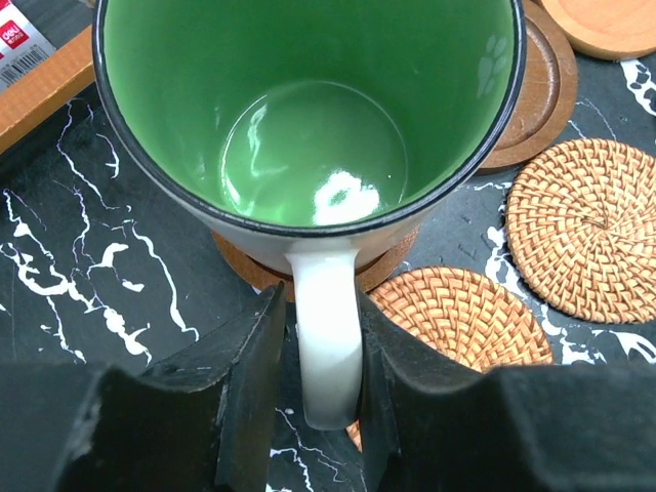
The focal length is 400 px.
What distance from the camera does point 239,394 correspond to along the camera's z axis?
0.244ft

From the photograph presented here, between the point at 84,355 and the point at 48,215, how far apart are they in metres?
0.08

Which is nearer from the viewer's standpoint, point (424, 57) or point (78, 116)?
point (424, 57)

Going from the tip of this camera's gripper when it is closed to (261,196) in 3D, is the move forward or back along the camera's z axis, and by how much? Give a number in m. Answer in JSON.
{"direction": "forward", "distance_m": 0.031}

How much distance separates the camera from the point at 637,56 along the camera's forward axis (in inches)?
8.76

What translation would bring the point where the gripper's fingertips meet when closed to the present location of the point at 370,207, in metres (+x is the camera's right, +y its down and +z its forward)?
(0.024, -0.037, 0.027)

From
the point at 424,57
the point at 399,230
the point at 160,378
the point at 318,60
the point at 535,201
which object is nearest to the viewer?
the point at 160,378

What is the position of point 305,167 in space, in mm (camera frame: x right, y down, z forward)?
(-7, -37, 182)

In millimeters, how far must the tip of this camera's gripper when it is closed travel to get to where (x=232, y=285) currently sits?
71

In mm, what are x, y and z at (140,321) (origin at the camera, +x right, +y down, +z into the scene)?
(-91, 37, 202)

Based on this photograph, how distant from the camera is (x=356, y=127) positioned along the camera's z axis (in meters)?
0.18

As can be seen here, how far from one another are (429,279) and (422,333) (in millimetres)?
27

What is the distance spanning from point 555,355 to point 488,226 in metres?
0.07

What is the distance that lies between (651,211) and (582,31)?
0.11 metres

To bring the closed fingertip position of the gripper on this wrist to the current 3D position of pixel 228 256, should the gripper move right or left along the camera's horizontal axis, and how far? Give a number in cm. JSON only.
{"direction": "left", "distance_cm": 4.4}

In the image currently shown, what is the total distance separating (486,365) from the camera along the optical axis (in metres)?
0.19

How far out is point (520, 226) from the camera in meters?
0.20

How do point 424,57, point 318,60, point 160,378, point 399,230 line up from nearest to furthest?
1. point 160,378
2. point 399,230
3. point 424,57
4. point 318,60

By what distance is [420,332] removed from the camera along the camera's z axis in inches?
7.71

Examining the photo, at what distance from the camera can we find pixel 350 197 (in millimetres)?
178

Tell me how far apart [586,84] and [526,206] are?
3.33 inches

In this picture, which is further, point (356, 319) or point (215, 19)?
point (215, 19)

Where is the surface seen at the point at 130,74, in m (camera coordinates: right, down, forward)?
(-0.052, -0.048, 0.109)

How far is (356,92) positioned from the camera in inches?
6.99

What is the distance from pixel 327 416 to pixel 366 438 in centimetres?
1.1

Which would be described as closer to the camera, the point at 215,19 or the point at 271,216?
the point at 215,19

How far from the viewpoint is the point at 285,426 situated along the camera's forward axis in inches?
7.62
